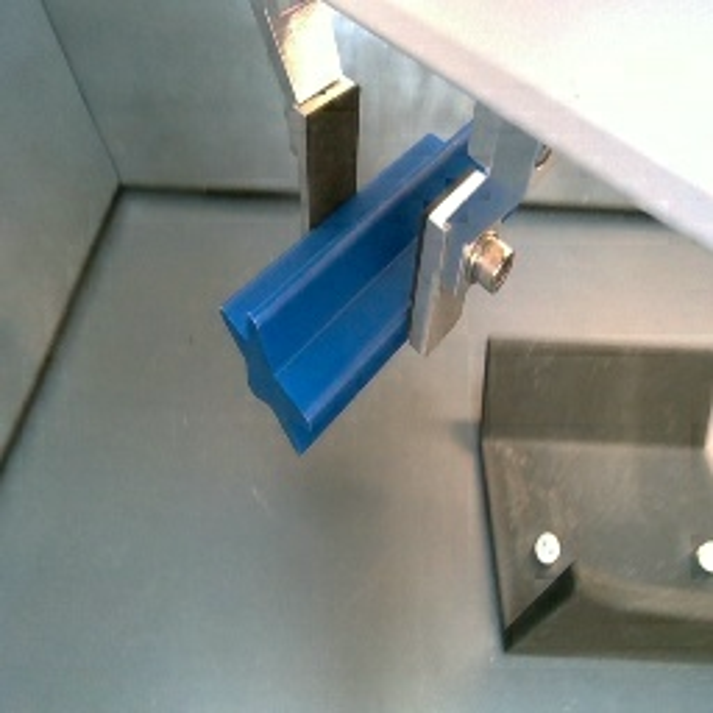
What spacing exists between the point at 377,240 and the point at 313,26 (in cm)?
5.2

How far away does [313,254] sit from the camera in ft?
0.452

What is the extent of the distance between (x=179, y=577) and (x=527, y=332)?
22.2 centimetres

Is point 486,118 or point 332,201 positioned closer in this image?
point 486,118

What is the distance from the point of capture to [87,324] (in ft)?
0.885

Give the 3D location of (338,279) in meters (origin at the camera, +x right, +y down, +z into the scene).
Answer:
(-0.003, -0.019, 0.141)

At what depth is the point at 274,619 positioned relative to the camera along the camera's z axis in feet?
0.639

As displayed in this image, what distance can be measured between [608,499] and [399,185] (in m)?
0.161

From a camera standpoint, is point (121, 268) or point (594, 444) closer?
point (594, 444)

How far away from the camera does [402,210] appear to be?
0.151 metres

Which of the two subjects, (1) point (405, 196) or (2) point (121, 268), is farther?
(2) point (121, 268)

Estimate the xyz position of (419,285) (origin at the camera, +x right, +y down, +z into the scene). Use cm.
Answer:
(2.0, -1.6, 12.4)

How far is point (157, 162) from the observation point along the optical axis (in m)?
0.320

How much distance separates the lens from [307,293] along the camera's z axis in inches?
5.28

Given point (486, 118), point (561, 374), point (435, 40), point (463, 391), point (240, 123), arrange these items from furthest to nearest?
point (240, 123) → point (463, 391) → point (561, 374) → point (486, 118) → point (435, 40)

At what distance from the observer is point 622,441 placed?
229 millimetres

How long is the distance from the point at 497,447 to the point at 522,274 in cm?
11.1

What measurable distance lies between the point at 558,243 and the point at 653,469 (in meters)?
0.137

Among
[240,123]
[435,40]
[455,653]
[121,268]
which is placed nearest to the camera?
[435,40]

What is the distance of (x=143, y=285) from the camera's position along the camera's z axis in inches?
11.25

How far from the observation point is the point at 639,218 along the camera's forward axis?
12.78 inches

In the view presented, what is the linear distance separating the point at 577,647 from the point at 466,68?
183 mm

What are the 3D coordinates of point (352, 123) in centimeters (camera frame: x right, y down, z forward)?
(0.1, -6.0, 14.6)
